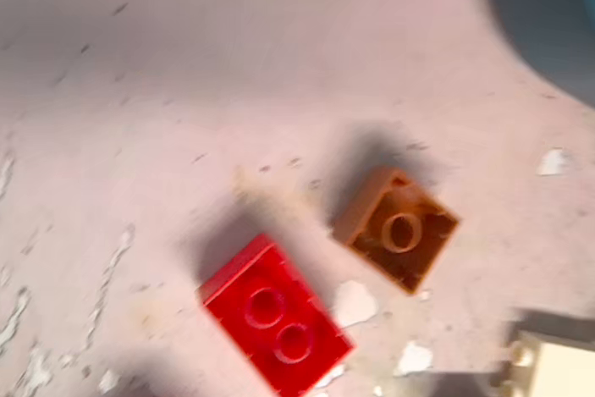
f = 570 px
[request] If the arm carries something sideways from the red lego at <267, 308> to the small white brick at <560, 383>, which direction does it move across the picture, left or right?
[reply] Right.
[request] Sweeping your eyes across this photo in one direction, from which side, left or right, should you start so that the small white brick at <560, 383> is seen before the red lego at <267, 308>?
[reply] Right.
